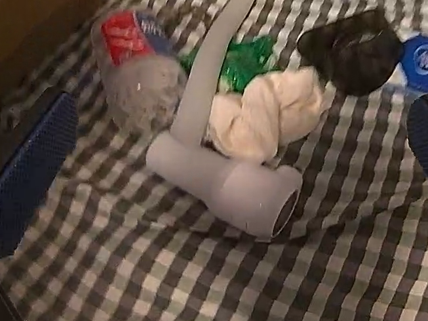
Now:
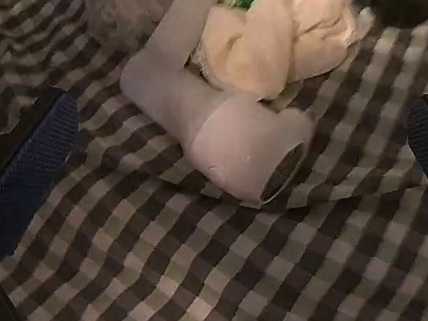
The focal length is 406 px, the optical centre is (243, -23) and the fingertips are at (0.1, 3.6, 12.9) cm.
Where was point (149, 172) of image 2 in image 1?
[181, 225]
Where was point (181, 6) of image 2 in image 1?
[189, 97]
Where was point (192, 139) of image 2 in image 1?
[214, 197]
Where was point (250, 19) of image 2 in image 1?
[245, 103]
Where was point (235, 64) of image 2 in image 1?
[238, 138]
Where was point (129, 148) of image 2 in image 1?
[161, 209]
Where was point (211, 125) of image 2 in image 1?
[227, 185]
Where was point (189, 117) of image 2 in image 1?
[209, 181]
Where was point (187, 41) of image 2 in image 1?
[199, 124]
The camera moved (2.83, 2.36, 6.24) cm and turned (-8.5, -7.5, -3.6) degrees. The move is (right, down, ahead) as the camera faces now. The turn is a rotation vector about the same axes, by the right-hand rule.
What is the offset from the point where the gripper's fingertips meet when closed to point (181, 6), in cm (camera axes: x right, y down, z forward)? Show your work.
In image 1: (189, 97)
Lens distortion: small
Corrected for the turn = (189, 97) rotated by (8.5, 7.5, 3.6) degrees = (238, 31)
Shift in x = 238 − 181 = 57 px
Pixels from centre = 238 − 243 = -5 px
Depth = (focal length × move right − pixels from centre × move ahead) ÷ shift = (406 × 2.83 − (-5) × 6.24) ÷ 57 = (1148.98 − (-31.2)) ÷ 57 = 1180.18 ÷ 57 = 20.7 cm
Right of the camera = (x − centre x) × depth ÷ focal length = (181 − 243) × 20.7 ÷ 406 = -3.2 cm
Down from the camera = (y − centre y) × depth ÷ focal length = (6 − (-23)) × 20.7 ÷ 406 = 1.5 cm
Offset = (right, down, depth) − fingertips = (-3.2, 1.5, 20.7) − (0.1, 3.6, 12.9) = (-3.3, -2.1, 7.8) cm
If I closed now, would that point be between the fingertips? no
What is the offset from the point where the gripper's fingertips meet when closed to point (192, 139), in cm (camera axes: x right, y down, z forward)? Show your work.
In image 1: (214, 197)
Lens distortion: large, but it mostly cancels out here
Corrected for the turn = (214, 197) rotated by (8.5, 7.5, 3.6) degrees = (256, 123)
Shift in x = 256 − 192 = 64 px
Pixels from centre = 256 − 243 = 13 px
Depth = (focal length × move right − pixels from centre × move ahead) ÷ shift = (406 × 2.83 − 13 × 6.24) ÷ 64 = (1148.98 − 81.12) ÷ 64 = 1067.86 ÷ 64 = 16.7 cm
Right of the camera ≈ -2.2 cm
Down from the camera ≈ 7.1 cm
Offset = (right, down, depth) − fingertips = (-2.2, 7.1, 16.7) − (0.1, 3.6, 12.9) = (-2.3, 3.5, 3.8) cm
If I closed now, would that point be between the fingertips? no
